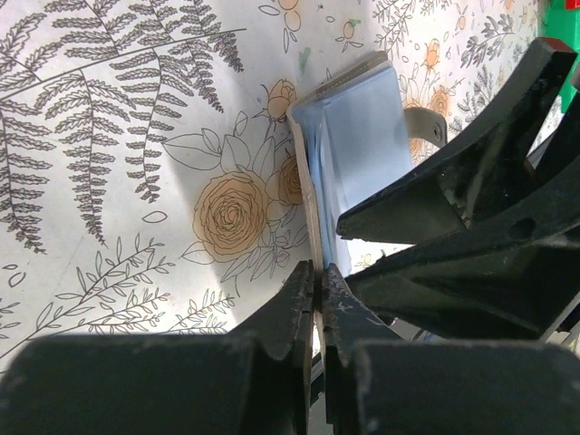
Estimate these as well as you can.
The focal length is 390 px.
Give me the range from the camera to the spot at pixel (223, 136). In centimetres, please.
Roughly 16.4 cm.
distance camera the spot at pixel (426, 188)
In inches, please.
It's 6.9 in away.
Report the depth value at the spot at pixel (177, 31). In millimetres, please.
Estimated at 142 mm.
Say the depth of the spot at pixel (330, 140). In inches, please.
7.7 in from the camera.
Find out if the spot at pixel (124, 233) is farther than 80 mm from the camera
yep
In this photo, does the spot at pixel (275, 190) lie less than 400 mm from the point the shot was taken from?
yep
